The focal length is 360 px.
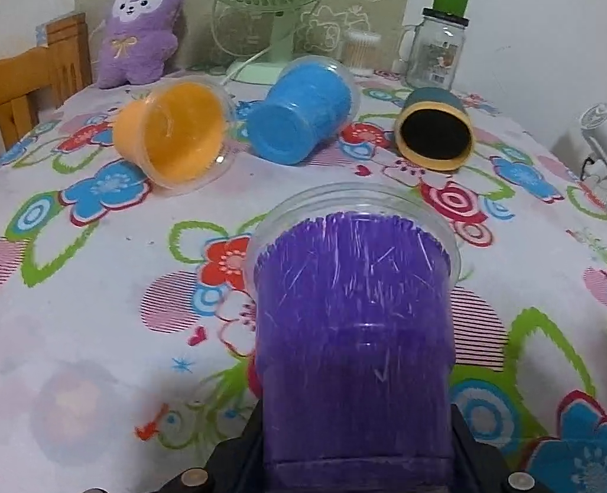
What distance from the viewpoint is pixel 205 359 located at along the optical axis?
14.2cm

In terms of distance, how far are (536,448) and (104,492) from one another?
0.157 meters

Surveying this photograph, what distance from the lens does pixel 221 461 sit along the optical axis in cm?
7.9

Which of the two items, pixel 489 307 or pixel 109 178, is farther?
pixel 109 178

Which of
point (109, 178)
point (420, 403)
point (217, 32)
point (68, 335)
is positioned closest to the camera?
point (420, 403)

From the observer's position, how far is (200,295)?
16.9cm

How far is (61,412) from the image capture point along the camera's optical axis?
116 mm

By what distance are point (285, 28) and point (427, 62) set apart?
215 mm

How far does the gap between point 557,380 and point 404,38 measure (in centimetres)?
63.7

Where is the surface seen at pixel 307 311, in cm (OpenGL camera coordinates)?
(0.1, -1.6, -8.8)

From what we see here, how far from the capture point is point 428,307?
89 mm

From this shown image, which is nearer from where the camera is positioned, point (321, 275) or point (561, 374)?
point (321, 275)

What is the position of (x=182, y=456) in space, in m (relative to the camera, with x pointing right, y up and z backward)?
(-0.046, -0.072, -0.110)

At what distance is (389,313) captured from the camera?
8.4 cm

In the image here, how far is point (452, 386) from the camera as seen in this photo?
135 mm

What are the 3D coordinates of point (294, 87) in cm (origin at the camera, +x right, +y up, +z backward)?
(-1.0, 12.0, -25.7)

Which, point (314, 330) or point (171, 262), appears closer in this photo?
point (314, 330)

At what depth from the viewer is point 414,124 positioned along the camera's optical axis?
1.014 ft

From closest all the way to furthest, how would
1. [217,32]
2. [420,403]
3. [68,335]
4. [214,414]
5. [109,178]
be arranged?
[420,403]
[214,414]
[68,335]
[109,178]
[217,32]

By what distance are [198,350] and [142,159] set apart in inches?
5.13

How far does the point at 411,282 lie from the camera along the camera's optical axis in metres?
0.091

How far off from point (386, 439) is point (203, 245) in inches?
6.02

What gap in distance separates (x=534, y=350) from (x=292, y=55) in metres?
0.539
